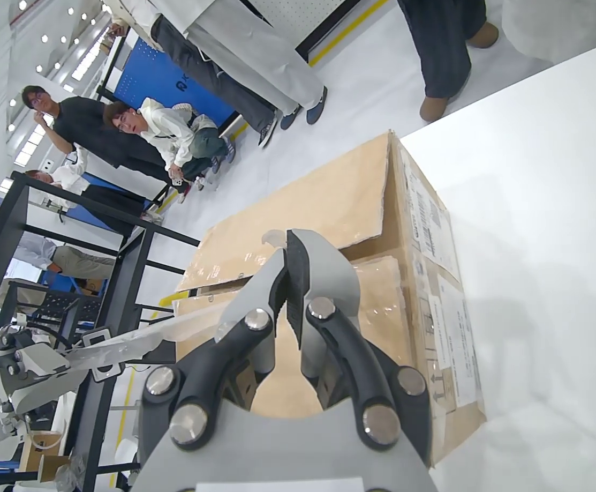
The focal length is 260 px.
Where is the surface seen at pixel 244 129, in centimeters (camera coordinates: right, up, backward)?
(-56.9, 118.2, -263.1)

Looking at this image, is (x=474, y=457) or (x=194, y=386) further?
(x=474, y=457)

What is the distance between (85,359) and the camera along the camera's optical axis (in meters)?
0.223

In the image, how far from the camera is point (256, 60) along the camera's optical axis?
1464 mm

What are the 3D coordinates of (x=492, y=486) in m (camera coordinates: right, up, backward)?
(0.176, -0.218, -0.220)

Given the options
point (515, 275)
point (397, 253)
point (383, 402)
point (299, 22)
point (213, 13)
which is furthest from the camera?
point (299, 22)

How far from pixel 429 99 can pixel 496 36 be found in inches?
15.48

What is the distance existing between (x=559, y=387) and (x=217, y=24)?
1.810 m

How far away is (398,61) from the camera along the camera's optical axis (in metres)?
1.387

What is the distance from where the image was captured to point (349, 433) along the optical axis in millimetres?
58

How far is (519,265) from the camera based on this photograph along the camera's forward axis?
262 millimetres

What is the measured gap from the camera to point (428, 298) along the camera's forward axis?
0.595 ft

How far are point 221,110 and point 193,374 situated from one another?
289.6 cm

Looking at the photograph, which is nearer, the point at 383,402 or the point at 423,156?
the point at 383,402

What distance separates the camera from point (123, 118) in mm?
2046

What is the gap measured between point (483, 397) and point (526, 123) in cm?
31.7

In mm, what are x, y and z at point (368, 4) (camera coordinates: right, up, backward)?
(535, 1831, -1785)

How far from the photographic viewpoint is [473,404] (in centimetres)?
21.6

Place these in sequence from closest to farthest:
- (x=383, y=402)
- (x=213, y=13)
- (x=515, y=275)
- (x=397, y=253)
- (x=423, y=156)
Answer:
(x=383, y=402)
(x=397, y=253)
(x=515, y=275)
(x=423, y=156)
(x=213, y=13)

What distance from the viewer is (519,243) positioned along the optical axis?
0.267 meters

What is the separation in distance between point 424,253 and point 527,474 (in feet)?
0.710

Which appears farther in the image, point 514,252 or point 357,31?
point 357,31

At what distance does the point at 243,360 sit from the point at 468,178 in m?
0.362
